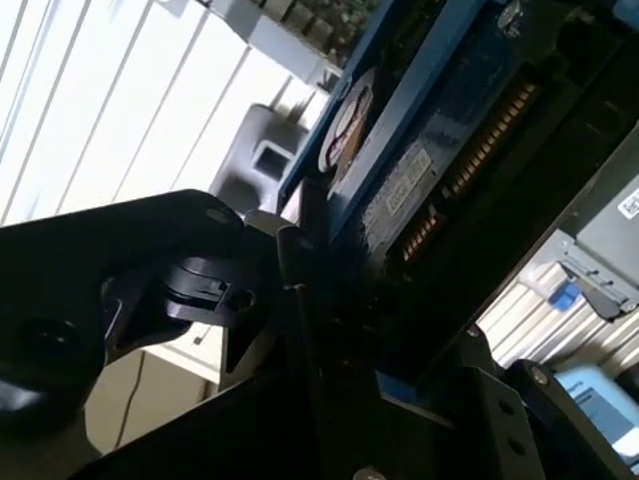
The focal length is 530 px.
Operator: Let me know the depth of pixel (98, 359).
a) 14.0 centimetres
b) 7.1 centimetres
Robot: b) 7.1 centimetres
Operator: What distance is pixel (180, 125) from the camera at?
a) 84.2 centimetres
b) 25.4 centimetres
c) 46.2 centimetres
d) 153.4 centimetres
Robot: c) 46.2 centimetres
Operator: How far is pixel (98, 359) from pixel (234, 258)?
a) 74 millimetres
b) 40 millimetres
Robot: b) 40 millimetres
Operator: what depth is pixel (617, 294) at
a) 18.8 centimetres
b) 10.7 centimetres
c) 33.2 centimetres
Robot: c) 33.2 centimetres
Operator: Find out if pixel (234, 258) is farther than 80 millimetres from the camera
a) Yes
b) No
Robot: a) Yes
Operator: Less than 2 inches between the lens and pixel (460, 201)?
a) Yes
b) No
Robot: b) No
